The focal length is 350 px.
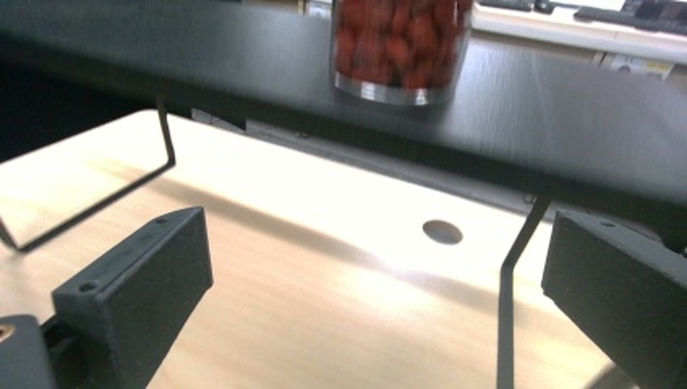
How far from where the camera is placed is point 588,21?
4.318 feet

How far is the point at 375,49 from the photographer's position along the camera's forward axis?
16.5 cm

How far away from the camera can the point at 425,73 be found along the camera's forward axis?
171 mm

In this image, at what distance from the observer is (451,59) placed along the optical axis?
174mm

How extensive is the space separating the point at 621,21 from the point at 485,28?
0.518 meters

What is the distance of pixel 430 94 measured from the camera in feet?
0.585

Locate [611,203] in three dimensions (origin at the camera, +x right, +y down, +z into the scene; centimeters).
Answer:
(10.7, 0.4, 14.0)

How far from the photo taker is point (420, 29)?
0.158 m

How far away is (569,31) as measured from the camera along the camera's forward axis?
1.248m

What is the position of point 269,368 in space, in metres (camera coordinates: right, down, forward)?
(-0.060, 0.144, 0.290)

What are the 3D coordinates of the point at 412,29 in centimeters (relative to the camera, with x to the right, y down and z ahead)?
(3.1, -7.4, 15.8)

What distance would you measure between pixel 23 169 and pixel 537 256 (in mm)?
640

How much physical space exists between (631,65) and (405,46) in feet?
4.939

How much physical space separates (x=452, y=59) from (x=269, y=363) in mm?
267

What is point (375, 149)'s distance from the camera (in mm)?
163

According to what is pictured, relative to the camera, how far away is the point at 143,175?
455 mm
